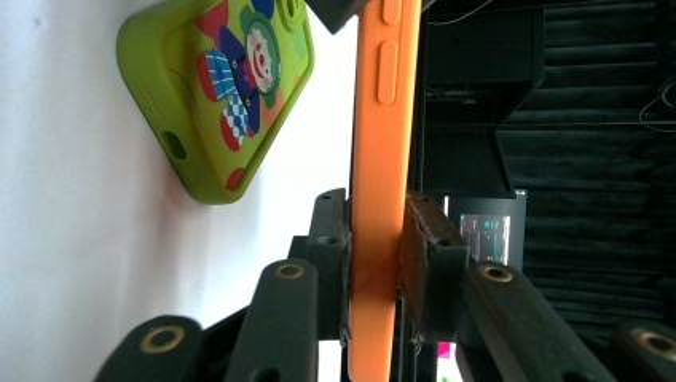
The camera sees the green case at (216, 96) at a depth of 5 in.
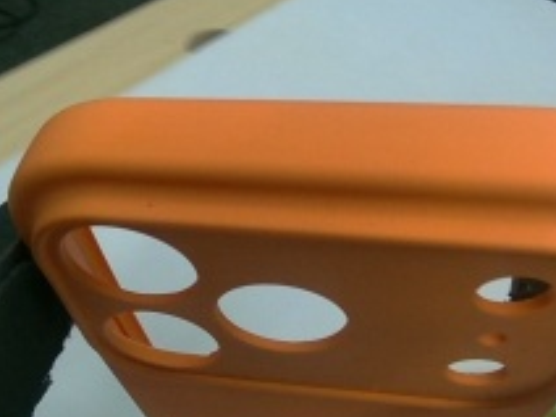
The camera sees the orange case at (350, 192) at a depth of 2 in.
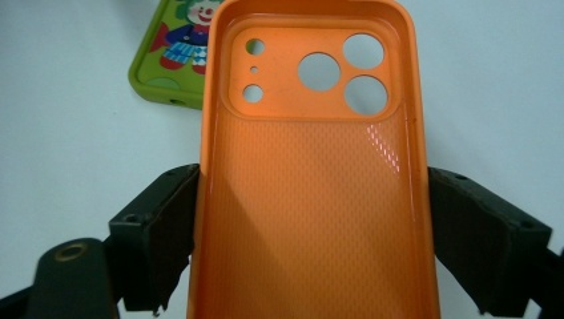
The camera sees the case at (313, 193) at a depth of 3 in.
